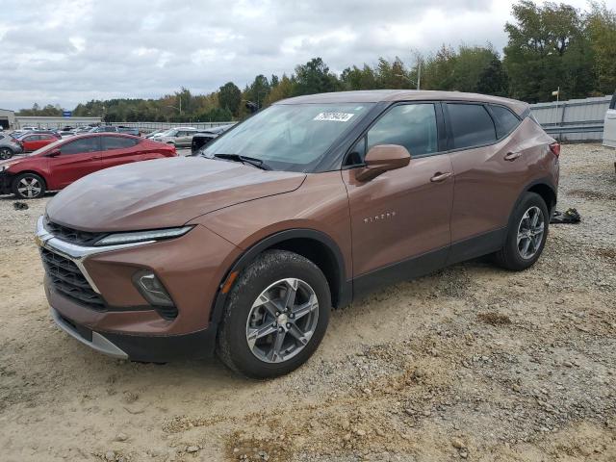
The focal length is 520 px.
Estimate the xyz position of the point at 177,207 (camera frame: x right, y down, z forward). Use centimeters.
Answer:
(-72, -13, 288)

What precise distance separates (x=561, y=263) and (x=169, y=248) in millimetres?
4208

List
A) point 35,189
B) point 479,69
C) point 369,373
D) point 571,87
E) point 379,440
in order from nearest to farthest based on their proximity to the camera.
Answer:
1. point 379,440
2. point 369,373
3. point 35,189
4. point 571,87
5. point 479,69

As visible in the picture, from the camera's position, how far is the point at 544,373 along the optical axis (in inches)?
130

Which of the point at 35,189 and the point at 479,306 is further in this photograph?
the point at 35,189

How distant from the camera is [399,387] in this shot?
10.5ft

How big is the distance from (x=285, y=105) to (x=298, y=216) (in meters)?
1.64

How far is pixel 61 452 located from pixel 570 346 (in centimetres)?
325

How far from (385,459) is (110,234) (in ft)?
5.99

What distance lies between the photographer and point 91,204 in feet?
10.0

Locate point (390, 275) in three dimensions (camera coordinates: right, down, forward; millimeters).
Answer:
(597, 325, 3803)

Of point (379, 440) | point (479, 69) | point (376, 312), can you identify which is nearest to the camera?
point (379, 440)

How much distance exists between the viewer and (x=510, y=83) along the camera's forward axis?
57531 millimetres

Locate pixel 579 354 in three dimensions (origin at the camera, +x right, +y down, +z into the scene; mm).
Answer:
(1838, 836, 3541)

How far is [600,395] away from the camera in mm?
3068

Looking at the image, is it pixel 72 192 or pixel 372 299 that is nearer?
pixel 72 192

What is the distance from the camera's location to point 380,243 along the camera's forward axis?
3662mm

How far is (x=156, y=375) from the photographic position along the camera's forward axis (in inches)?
132

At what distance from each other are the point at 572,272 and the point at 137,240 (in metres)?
4.17

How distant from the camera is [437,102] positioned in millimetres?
4301

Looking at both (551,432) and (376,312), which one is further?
(376,312)

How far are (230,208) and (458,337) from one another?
6.52ft

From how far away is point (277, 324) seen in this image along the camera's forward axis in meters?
3.15
